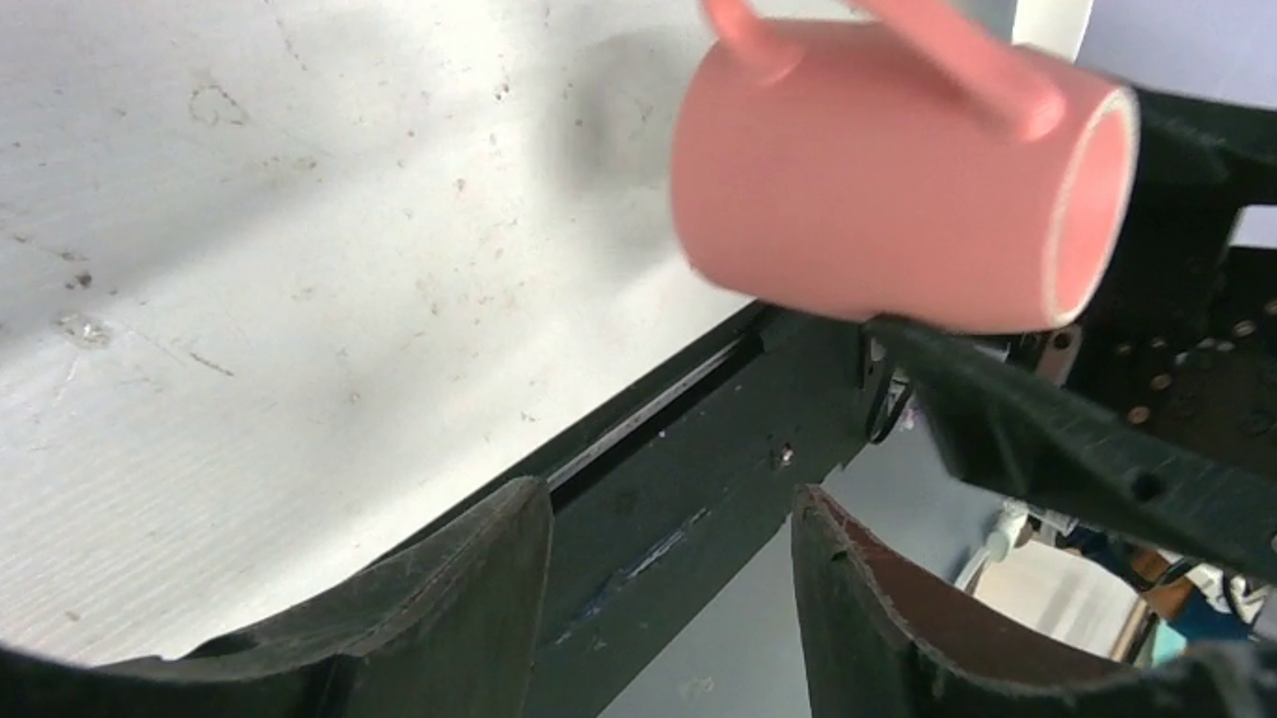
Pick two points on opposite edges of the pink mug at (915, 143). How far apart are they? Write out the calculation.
Real span ≈ 11.4 cm
Edge pixels: (681, 105), (1131, 179)
Span in pixels = sqrt((1131 - 681)^2 + (179 - 105)^2) = 456 px
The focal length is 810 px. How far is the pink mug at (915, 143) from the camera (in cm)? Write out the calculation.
Depth = focal length * real span / span in pixels = 810 * 11.4 / 456 = 20.2 cm
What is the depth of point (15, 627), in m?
0.19
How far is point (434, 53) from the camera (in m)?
0.22
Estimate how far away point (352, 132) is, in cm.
21.3
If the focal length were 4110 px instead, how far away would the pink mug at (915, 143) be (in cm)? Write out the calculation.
Depth = focal length * real span / span in pixels = 4110 * 11.4 / 456 = 102.8 cm
